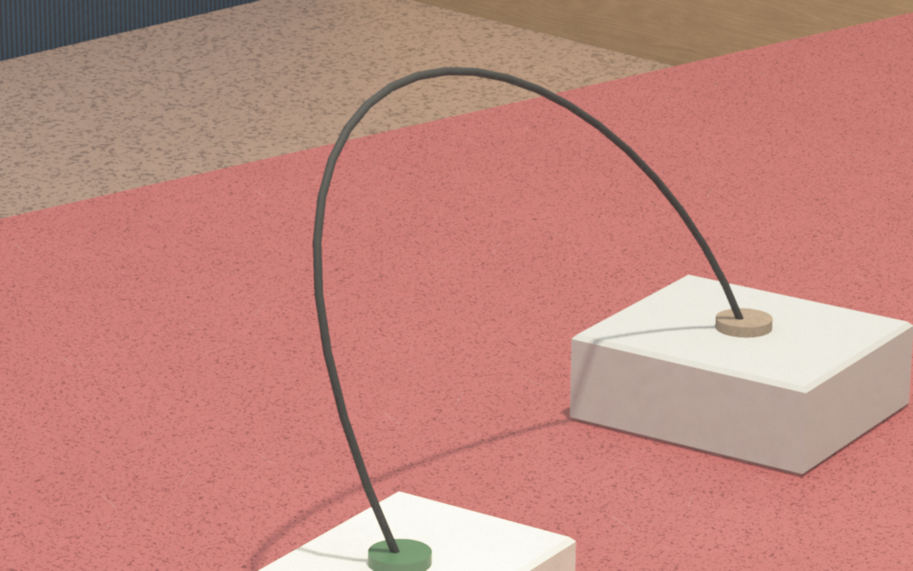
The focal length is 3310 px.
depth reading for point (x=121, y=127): 14.4 feet
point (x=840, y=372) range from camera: 4.8 feet
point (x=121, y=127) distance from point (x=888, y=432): 9.8 feet
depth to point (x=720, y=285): 5.1 feet
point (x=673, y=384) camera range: 4.8 feet
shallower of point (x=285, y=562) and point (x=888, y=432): point (x=285, y=562)
